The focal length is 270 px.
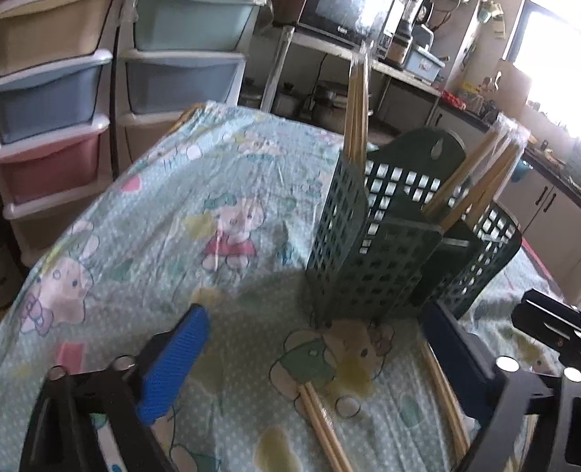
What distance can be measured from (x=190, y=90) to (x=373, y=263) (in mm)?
613

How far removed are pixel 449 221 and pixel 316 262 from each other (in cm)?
12.1

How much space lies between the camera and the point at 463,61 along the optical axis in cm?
135.4

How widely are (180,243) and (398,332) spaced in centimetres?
21.5

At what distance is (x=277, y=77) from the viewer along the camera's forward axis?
635 millimetres

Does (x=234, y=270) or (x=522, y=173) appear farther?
(x=522, y=173)

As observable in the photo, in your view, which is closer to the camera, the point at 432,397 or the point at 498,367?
the point at 498,367

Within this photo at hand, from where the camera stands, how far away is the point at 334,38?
0.67 metres

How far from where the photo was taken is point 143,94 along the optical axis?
20.16 inches

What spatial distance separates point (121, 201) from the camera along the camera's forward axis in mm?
257

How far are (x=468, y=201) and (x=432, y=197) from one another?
3.8cm

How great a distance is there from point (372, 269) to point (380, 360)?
3.19 inches

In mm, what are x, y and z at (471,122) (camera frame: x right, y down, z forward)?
(1000, -638, 1193)

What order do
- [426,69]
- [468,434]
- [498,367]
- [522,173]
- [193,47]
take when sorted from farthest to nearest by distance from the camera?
[426,69] → [522,173] → [193,47] → [468,434] → [498,367]

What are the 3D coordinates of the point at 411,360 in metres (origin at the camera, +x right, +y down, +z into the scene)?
(0.101, 0.107, 0.200)

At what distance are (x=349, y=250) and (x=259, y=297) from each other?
89 millimetres

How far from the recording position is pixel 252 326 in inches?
7.55

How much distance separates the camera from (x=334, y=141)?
555 millimetres

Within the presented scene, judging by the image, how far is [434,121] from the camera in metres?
1.34

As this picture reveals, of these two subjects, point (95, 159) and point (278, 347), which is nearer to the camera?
point (278, 347)

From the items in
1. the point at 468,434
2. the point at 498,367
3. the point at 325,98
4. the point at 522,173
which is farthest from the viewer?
the point at 522,173

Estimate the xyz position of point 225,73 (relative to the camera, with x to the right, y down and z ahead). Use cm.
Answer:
(-17.0, -40.6, 59.0)

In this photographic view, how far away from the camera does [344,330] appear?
0.700 feet
